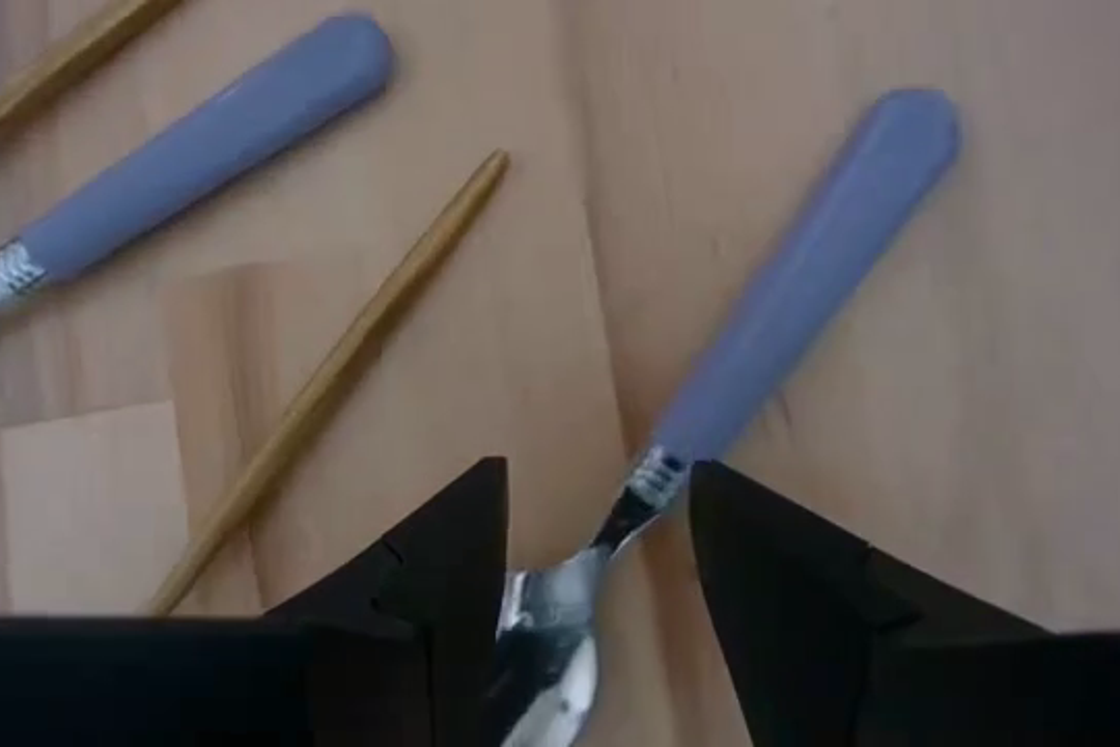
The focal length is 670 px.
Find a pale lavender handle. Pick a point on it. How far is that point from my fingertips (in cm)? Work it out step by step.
Where the fingertips would meet: at (612, 497), depth ≈ 11.0 cm
Pale lavender handle: at (903, 146), depth ≈ 13.1 cm
Forward = object depth - fingertip depth = 13.1 - 11.0 = 2.1 cm
Right of the fingertips ≈ 5.9 cm
Down from the fingertips ≈ -6.5 cm
Total distance = sqrt(forward^2 + right^2 + down^2) = sqrt(2.1^2 + 5.9^2 + (-6.5)^2) = 9.0 cm
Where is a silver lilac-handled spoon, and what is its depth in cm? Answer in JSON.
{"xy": [330, 69], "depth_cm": 14.0}
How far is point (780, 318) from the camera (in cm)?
12.9
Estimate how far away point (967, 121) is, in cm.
13.4
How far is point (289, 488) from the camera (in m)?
0.14
